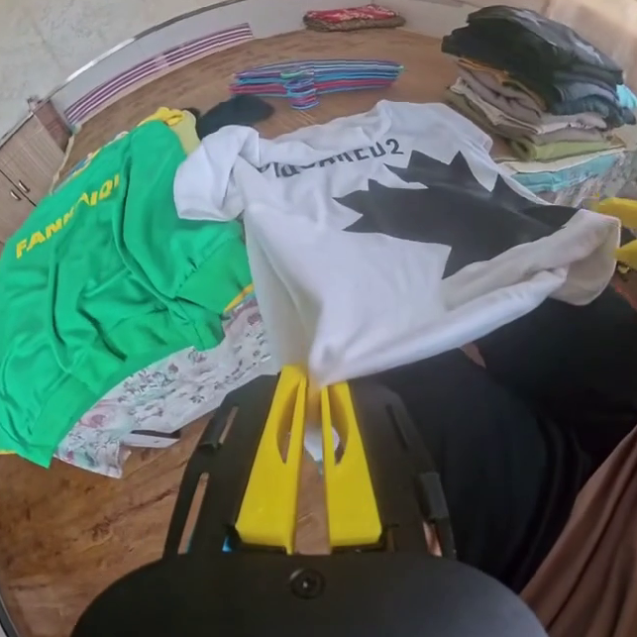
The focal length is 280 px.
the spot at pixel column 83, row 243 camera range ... 18.0 inches
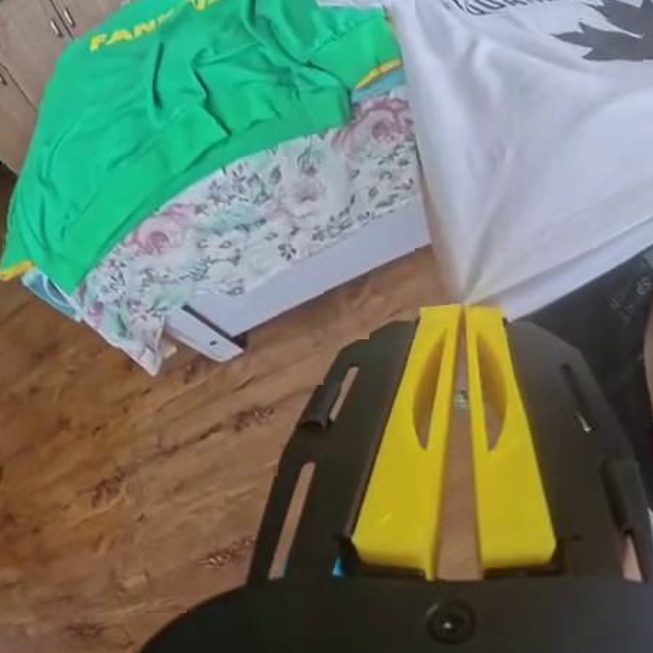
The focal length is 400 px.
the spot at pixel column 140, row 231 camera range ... 27.3 inches
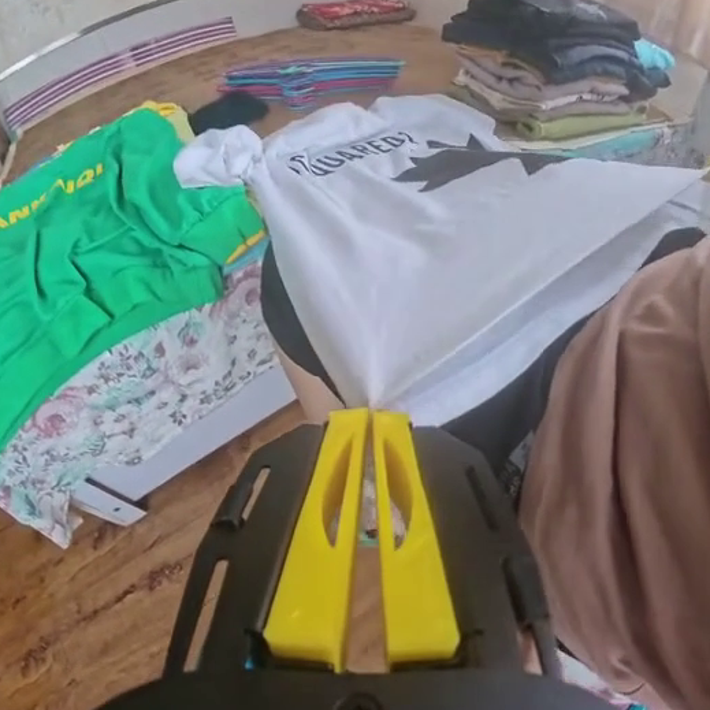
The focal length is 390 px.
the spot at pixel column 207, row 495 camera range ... 42.4 inches
